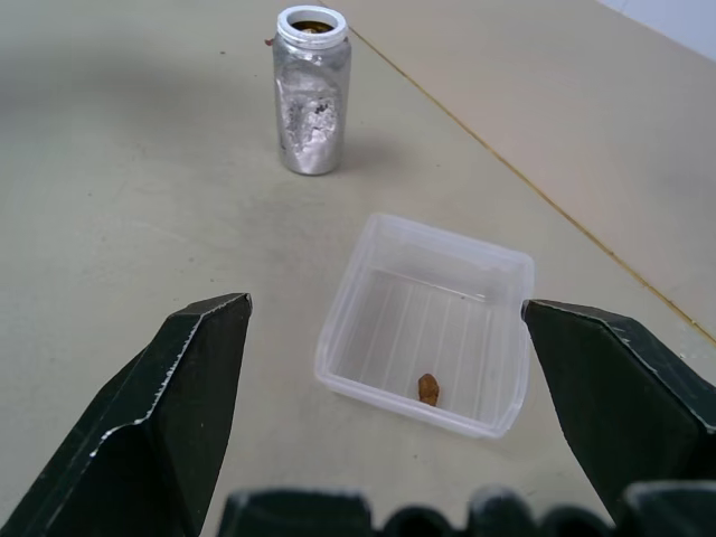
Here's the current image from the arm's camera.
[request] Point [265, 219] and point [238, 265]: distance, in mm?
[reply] About 45 mm.
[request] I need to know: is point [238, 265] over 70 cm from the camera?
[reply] No.
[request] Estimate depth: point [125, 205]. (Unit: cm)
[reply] About 31.2 cm.
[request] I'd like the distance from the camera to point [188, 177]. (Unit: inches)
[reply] About 13.2 in.
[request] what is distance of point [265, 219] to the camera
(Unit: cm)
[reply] About 31.9 cm.
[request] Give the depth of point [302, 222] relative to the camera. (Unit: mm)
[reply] About 321 mm.
